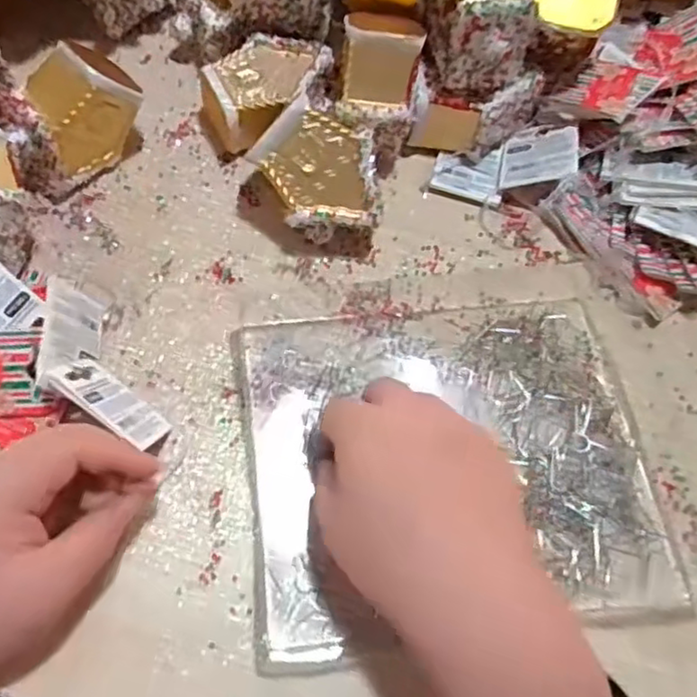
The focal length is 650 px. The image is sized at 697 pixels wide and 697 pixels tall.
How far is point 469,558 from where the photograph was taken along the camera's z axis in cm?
25.8

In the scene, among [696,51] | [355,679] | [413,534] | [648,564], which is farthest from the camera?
[696,51]

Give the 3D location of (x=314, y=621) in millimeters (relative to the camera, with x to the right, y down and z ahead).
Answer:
(-18, 124, 312)

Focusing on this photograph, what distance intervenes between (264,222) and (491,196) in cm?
14.5

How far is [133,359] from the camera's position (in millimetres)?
346

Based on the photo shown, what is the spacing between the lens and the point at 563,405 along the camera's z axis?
1.215ft

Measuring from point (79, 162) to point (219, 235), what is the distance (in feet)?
0.313

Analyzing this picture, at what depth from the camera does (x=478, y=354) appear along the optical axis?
0.376 m

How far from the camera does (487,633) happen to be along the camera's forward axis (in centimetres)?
24.9

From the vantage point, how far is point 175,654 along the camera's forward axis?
11.89 inches

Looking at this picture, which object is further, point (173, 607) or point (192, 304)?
point (192, 304)

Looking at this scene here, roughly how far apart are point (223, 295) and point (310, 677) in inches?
7.70

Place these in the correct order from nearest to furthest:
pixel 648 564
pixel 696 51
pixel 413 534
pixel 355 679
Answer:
pixel 413 534, pixel 355 679, pixel 648 564, pixel 696 51

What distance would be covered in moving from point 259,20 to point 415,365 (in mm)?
243

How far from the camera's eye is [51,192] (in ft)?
1.195

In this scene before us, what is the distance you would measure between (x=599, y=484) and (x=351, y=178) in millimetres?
206

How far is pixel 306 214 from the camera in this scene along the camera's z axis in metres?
0.356

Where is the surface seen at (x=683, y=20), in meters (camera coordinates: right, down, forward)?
(0.216, -0.215, 0.429)

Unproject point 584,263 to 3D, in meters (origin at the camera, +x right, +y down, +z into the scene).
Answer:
(0.140, -0.053, 0.407)

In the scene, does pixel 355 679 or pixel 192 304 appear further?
pixel 192 304

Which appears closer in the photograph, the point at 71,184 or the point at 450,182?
the point at 71,184

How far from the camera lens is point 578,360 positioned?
38.2 centimetres

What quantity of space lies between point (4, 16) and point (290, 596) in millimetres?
452
